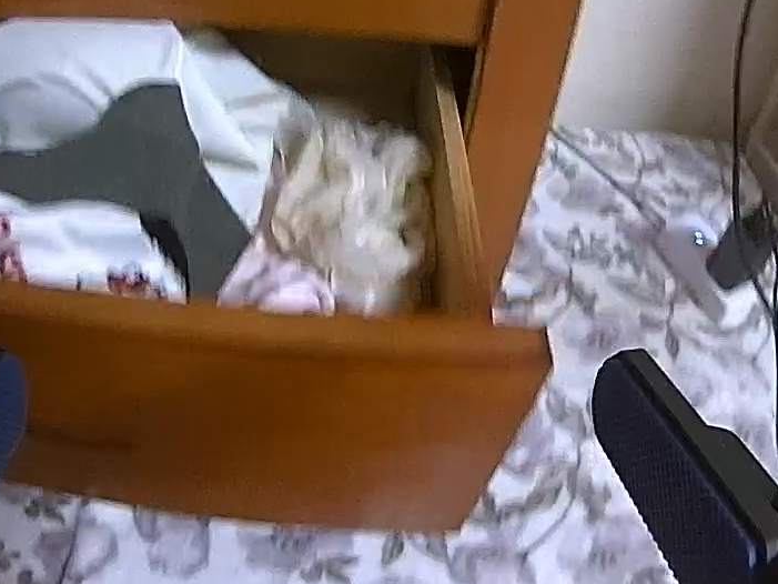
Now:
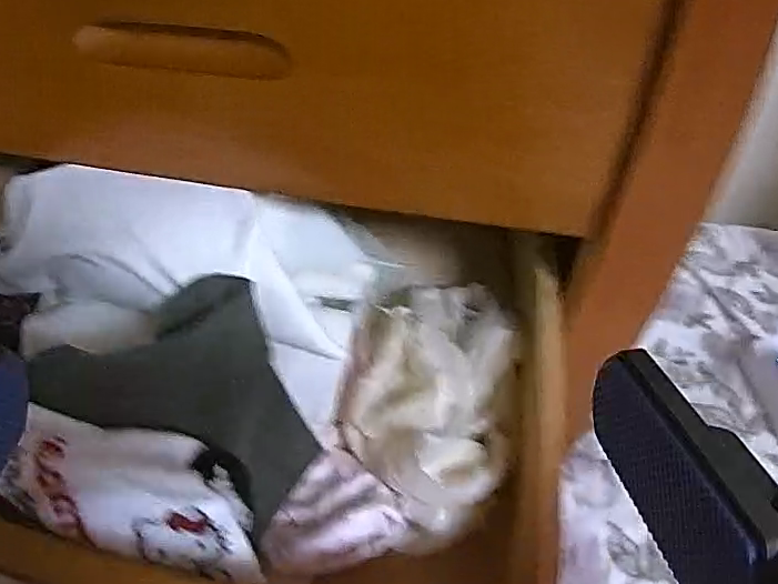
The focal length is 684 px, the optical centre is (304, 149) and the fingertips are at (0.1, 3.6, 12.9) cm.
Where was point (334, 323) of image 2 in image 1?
[256, 138]
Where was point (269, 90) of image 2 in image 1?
out of view
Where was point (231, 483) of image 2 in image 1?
[168, 255]
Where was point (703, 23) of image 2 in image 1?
out of view
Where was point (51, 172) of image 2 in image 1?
out of view
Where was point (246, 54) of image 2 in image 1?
out of view
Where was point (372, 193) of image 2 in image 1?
[282, 12]
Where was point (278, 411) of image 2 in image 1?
[209, 194]
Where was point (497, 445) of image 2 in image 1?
[416, 240]
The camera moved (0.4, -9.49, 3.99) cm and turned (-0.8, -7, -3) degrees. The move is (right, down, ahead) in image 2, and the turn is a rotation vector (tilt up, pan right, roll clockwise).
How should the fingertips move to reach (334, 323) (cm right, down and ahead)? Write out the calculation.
Match in image 1: (256, 138)
Lens distortion: small
Without the rotation = (256, 138) rotated by (0.8, 7, 3) degrees = (341, 128)
Shift in y = 128 − 323 = -195 px
Pixels from centre = 128 − 149 = -21 px
Depth = (focal length × move down − pixels from centre × move ahead) ÷ shift = (684 × (-9.49) − (-21) × 3.99) ÷ (-195) = (-6491.16 − (-83.79)) ÷ (-195) = -6407.37 ÷ (-195) = 32.9 cm
Right of the camera ≈ 1.5 cm
Down from the camera ≈ 8.6 cm
From the fingertips = (right, down, depth) − fingertips = (1.5, 8.6, 32.9) − (0.1, 3.6, 12.9) = (1.4, 5.0, 20.0) cm
Between the fingers? no
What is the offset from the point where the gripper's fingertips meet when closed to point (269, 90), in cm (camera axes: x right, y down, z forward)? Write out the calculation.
Match in image 1: out of view, so can't triangulate
Estimated depth ≈ 28.7 cm
Right of the camera = (x − centre x) × depth ÷ focal length = (269 − 304) × 28.7 ÷ 684 = -1.5 cm
Down from the camera = (y − centre y) × depth ÷ focal length = (90 − 149) × 28.7 ÷ 684 = -2.5 cm
From the fingertips = (right, down, depth) − fingertips = (-1.5, -2.5, 28.7) − (0.1, 3.6, 12.9) = (-1.6, -6.1, 15.8) cm
Between the fingers? no
